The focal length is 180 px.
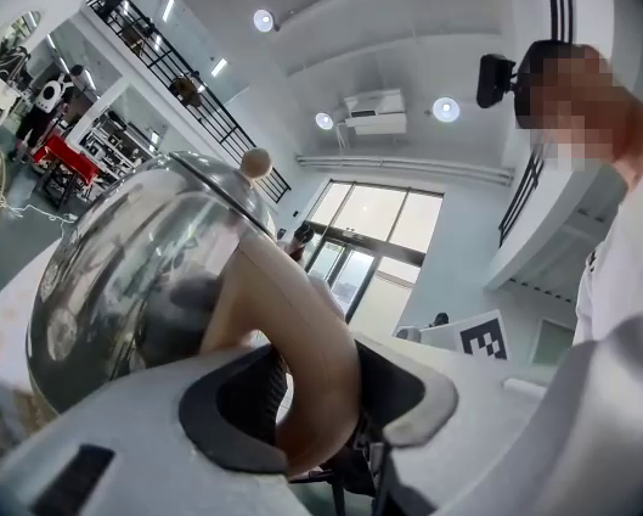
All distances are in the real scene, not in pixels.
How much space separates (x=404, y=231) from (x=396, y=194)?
1.21 meters

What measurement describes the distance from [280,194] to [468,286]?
5.80 meters

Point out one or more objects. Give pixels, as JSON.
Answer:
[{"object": "handle", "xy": [300, 340]}]

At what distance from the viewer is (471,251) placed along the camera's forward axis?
10.082ft

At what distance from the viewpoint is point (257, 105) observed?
4195 mm

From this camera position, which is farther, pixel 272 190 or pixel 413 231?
pixel 272 190

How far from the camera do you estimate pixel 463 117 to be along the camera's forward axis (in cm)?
291.6

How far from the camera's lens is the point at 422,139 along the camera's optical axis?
4.03 m

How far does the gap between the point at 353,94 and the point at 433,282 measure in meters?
5.12

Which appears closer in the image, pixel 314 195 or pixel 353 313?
pixel 353 313

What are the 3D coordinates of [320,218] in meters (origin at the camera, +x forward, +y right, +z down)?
(5.413, -0.035, -1.187)

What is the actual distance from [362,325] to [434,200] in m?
3.45

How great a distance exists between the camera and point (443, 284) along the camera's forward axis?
315.4cm

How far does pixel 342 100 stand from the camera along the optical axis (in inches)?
164.76

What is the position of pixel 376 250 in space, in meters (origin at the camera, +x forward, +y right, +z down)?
(4.235, 1.291, -0.181)

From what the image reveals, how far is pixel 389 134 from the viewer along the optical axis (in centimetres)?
445.3

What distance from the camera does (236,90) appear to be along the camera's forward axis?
4149 millimetres
